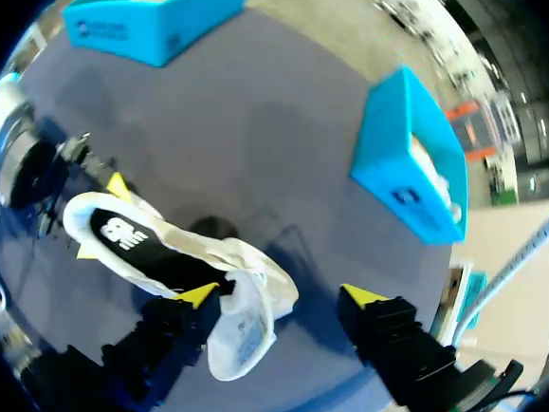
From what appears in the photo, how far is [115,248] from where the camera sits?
0.18 metres

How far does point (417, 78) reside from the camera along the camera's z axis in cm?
32.0

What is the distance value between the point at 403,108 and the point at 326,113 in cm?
15.6

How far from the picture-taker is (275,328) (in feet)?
0.92

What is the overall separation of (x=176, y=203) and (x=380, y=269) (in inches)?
16.27

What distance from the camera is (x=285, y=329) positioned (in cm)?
28.7

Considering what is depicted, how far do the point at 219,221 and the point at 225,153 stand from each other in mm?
100

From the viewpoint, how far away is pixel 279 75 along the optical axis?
1.098 feet

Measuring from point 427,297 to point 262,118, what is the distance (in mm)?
713

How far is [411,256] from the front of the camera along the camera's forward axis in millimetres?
432

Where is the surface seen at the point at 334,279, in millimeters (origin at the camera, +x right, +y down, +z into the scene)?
(107, 132, 331)

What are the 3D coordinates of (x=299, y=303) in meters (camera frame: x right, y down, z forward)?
(0.040, 0.160, 0.301)

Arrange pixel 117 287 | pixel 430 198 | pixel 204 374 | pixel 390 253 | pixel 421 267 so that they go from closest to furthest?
1. pixel 117 287
2. pixel 204 374
3. pixel 430 198
4. pixel 390 253
5. pixel 421 267

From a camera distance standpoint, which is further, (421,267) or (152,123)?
(421,267)

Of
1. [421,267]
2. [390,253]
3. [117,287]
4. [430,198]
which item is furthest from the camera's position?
[421,267]

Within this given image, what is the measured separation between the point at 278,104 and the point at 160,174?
8.96 inches

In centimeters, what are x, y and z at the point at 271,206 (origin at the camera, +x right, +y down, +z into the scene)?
(-0.4, 0.1, 30.1)

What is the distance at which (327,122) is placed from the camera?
362 mm

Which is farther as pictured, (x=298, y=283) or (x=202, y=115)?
(x=298, y=283)

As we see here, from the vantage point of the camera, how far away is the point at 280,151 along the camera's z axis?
316mm

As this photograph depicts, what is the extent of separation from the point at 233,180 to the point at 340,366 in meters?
0.45

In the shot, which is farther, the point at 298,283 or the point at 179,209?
the point at 298,283

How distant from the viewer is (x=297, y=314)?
0.30 meters
